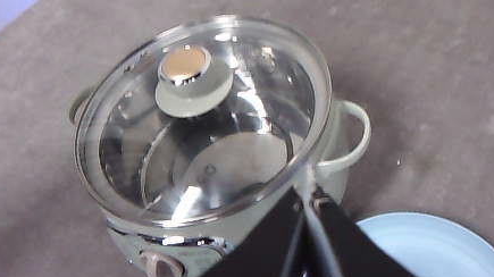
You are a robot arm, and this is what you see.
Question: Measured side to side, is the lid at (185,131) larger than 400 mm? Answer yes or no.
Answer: No.

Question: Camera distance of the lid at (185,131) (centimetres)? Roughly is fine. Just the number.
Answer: 58

